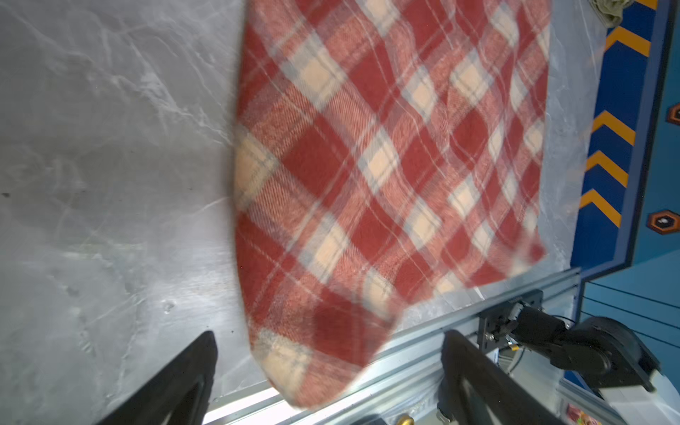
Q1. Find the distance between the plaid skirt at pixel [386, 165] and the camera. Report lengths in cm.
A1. 24.3 cm from the camera.

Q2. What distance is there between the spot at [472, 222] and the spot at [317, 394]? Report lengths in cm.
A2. My estimate is 27.4 cm.

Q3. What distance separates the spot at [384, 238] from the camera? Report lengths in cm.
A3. Estimated at 25.6 cm.

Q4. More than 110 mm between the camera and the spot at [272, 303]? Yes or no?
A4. Yes

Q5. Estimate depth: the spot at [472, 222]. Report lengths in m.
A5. 0.329 m from the camera.

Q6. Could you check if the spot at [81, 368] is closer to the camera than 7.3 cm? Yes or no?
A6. No

